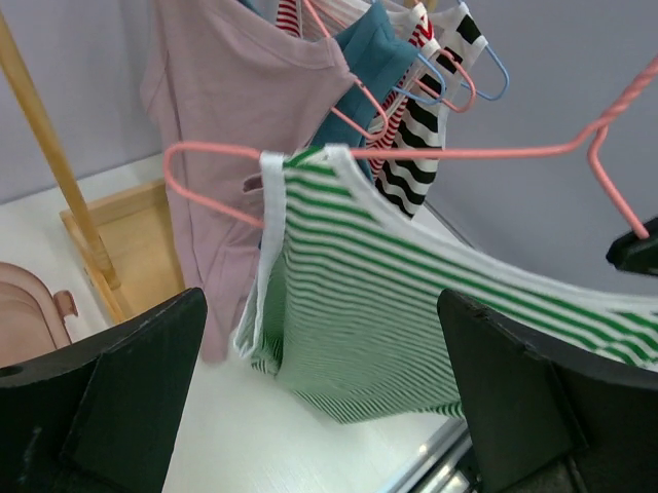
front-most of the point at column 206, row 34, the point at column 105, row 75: The point at column 206, row 34
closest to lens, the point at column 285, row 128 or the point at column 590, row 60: The point at column 285, row 128
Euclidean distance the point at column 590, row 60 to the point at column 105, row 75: 72.8 cm
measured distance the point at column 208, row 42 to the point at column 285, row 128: 13.0 cm
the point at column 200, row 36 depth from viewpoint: 45.4 cm
